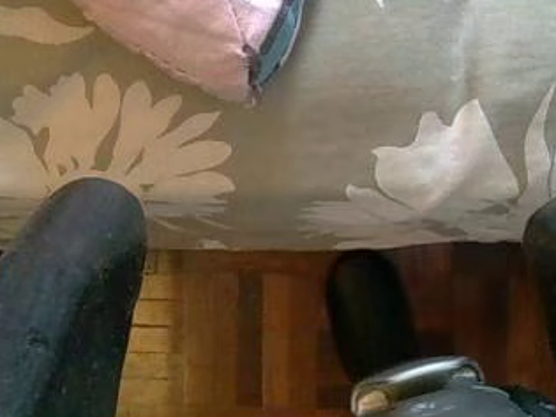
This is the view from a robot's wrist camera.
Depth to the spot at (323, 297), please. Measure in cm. It's 68.3 centimeters away.
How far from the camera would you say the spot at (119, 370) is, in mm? That's 90 millimeters.
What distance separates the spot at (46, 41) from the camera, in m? It's about 0.236 meters away.
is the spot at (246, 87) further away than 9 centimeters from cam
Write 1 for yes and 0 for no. 1
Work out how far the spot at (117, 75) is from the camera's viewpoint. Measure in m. Depth: 0.240 meters.
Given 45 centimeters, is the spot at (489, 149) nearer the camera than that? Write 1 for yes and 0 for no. 1
